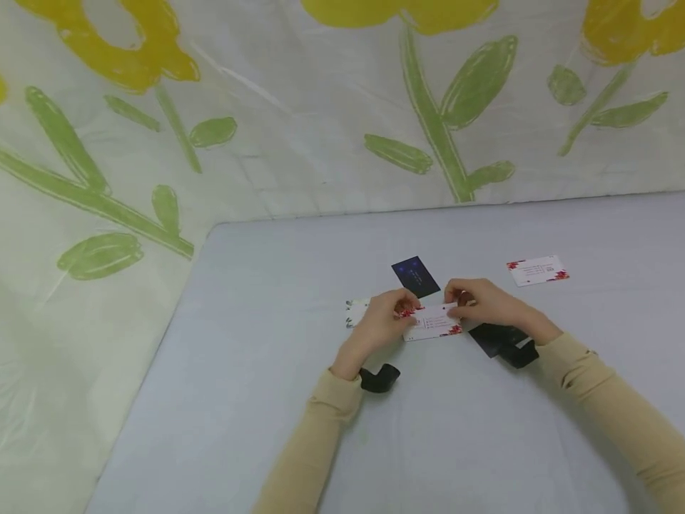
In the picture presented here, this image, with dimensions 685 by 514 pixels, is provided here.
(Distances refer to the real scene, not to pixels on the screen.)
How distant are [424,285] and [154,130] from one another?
1.611 ft

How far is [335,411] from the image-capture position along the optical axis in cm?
39.4

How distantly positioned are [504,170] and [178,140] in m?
0.522

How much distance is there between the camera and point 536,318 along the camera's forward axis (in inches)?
15.44

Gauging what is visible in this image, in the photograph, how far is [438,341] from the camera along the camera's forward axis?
0.495m

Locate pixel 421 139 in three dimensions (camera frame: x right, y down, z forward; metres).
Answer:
(0.124, -0.201, 0.511)

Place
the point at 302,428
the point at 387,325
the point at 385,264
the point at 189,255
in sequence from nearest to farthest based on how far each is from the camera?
1. the point at 302,428
2. the point at 387,325
3. the point at 385,264
4. the point at 189,255

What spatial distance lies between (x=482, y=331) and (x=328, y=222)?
37.8 centimetres

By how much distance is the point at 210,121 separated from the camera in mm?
531

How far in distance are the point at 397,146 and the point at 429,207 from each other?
0.186 m

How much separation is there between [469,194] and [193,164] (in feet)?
1.585

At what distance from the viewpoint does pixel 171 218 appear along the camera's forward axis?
65.7 centimetres

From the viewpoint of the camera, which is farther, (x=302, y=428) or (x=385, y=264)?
(x=385, y=264)

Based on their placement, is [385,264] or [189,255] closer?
[385,264]

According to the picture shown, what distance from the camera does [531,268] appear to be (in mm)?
534

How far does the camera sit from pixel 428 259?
1.949 feet

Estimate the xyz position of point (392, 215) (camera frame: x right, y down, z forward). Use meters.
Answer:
(0.105, -0.094, 0.687)

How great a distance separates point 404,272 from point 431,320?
4.72 inches

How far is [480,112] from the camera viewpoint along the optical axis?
0.449m

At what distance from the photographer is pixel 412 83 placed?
43.6 centimetres

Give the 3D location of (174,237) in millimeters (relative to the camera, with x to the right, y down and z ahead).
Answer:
(-297, -40, 662)

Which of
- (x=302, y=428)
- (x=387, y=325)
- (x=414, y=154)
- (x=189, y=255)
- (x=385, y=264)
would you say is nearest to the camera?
(x=302, y=428)

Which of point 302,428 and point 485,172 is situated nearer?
point 302,428
